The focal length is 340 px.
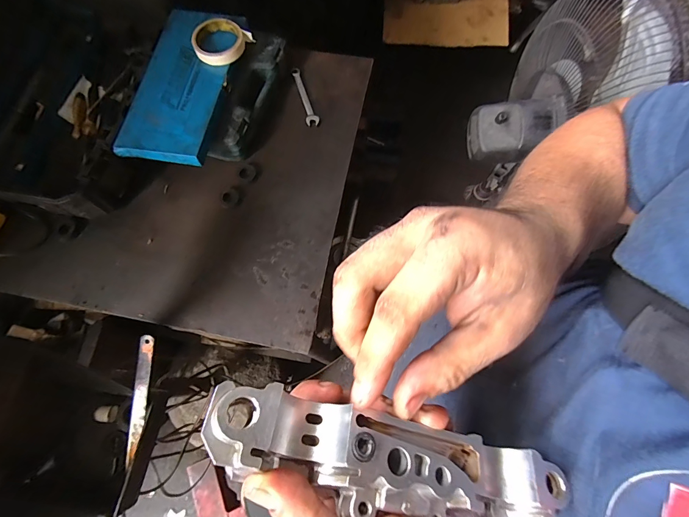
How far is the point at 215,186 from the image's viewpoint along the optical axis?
64.8 centimetres

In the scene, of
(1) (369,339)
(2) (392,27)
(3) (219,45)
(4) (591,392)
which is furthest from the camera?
(2) (392,27)

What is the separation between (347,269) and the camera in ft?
0.504

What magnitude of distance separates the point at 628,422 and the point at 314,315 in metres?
0.429

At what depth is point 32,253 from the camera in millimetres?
611

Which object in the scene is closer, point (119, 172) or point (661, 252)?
point (661, 252)

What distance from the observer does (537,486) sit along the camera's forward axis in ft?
0.607

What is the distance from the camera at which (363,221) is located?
4.397 ft

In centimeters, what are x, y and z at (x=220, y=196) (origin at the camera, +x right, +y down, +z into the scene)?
(-23.1, -11.5, 64.3)

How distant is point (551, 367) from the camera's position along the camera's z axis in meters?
0.230

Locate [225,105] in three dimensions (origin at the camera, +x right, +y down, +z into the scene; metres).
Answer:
(-0.219, -0.283, 0.636)

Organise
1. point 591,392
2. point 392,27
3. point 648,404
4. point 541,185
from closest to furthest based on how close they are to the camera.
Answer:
1. point 648,404
2. point 591,392
3. point 541,185
4. point 392,27

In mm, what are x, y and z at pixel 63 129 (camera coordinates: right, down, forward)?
(-543, -249, 667)

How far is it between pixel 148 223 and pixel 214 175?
0.147 m

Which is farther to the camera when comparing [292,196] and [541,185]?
[292,196]

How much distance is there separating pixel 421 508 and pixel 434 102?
163.5 centimetres

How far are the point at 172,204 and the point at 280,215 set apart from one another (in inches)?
7.99

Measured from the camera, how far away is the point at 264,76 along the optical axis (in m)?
0.683

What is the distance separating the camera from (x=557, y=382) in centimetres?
22.4

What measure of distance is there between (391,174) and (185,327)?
1010 mm

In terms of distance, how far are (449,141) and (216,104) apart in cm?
118.6

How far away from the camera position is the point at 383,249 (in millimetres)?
156
